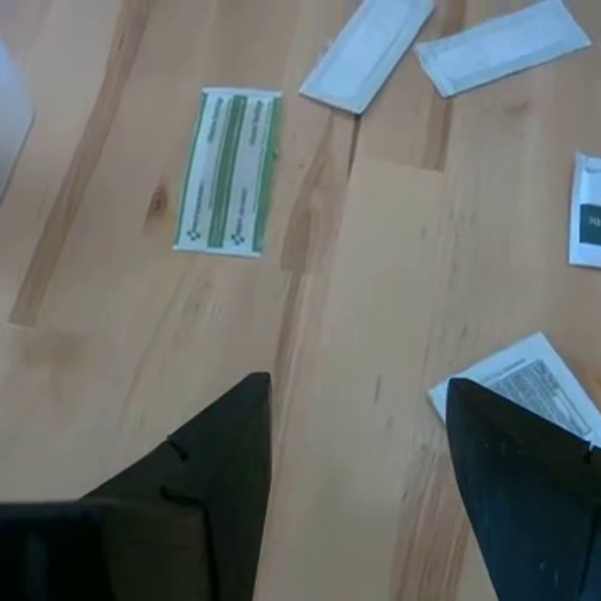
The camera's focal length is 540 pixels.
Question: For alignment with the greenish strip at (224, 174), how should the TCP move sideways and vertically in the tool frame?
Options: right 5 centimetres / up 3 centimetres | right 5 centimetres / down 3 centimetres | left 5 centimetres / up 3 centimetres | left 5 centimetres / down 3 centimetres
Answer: left 5 centimetres / up 3 centimetres

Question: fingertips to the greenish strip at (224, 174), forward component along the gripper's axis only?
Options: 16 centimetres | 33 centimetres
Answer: 16 centimetres

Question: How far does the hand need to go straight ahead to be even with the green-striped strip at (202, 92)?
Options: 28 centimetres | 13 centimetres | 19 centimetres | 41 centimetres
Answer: 19 centimetres

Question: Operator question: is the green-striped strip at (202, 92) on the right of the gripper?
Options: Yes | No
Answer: No

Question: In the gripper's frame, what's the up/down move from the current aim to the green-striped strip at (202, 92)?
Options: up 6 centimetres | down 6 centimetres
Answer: up 6 centimetres

